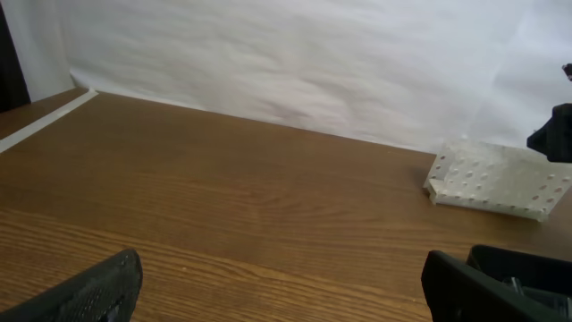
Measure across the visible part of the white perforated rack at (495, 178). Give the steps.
True span ≈ 10.1 cm
Opposite edges: (493, 211), (503, 146)
Span in the image = √((503 - 493)² + (211 - 146)²) = 66 px
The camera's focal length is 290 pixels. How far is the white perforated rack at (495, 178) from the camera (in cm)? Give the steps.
Distance from the camera = focal length × true span / span in the image = 290 × 10.1 / 66 = 44.4 cm
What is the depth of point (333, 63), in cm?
55.8
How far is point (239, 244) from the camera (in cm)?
32.8
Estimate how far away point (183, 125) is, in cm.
56.8
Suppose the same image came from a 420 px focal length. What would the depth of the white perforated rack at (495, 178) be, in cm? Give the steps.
Distance from the camera = focal length × true span / span in the image = 420 × 10.1 / 66 = 64.3 cm
